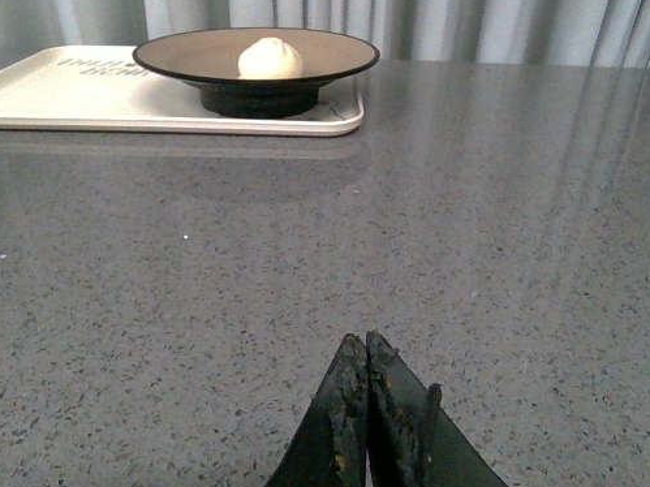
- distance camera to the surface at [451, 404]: 20.4 cm
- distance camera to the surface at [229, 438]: 18.6 cm
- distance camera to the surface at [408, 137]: 44.4 cm
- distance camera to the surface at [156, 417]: 19.2 cm
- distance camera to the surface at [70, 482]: 17.0 cm
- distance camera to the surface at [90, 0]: 66.0 cm
